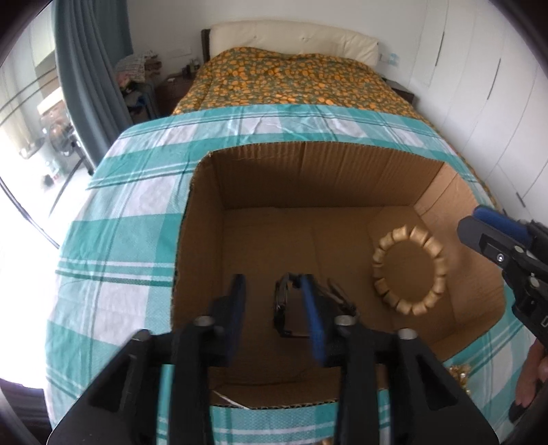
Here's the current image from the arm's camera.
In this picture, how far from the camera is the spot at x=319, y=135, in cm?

Estimated at 36.3 cm.

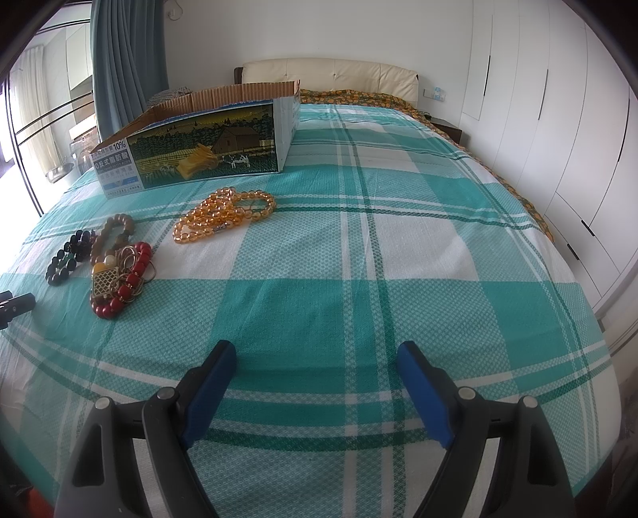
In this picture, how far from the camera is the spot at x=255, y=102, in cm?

Estimated at 19.0 cm.

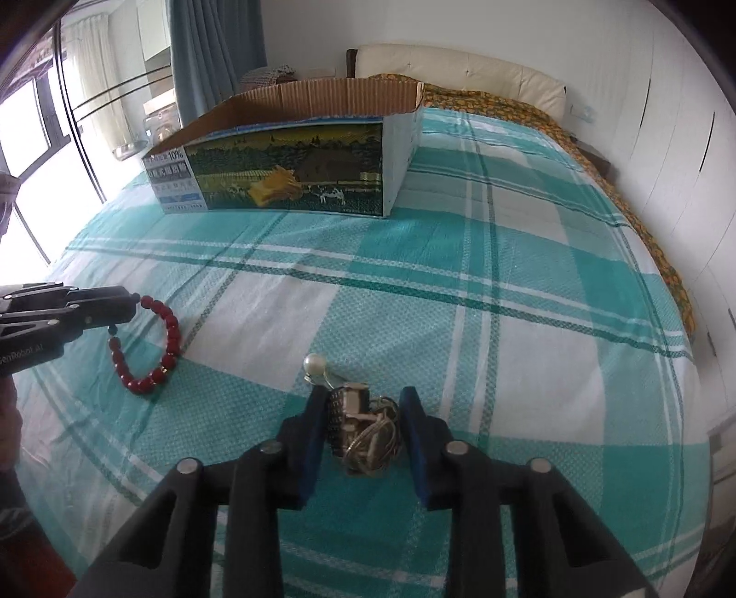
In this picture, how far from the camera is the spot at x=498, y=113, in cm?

Estimated at 138.6 cm.

